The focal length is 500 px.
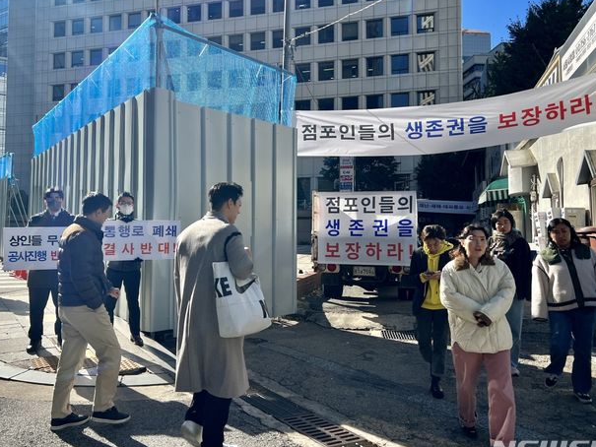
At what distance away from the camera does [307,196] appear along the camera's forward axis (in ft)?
139

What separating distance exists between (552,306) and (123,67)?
6531mm

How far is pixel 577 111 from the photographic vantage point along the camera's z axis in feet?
22.4

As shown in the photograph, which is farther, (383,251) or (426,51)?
(426,51)

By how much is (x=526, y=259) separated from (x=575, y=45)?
797 centimetres

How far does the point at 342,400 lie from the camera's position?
4.88 meters

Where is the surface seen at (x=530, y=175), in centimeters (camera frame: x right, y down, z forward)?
(790, -162, 1742)

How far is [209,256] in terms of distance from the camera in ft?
10.8

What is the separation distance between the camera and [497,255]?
5550 mm

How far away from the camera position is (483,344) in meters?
3.71

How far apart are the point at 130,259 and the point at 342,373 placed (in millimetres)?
2936

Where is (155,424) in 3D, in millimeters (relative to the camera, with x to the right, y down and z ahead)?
(-1158, 1633, 4046)

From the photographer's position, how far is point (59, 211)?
20.9 feet

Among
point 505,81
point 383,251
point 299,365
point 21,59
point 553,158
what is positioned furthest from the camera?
point 21,59

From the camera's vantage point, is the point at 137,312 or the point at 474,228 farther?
the point at 137,312

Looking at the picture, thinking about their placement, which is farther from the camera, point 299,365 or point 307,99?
point 307,99

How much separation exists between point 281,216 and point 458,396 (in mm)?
5004

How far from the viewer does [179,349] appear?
3458 mm

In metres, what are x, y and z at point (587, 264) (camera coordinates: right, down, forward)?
(2.81, 0.40, 4.98)

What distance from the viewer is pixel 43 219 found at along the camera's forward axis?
627 centimetres

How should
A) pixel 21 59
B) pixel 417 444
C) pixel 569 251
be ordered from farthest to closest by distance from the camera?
pixel 21 59 > pixel 569 251 > pixel 417 444

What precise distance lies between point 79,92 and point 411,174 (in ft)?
110

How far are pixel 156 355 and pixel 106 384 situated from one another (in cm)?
215
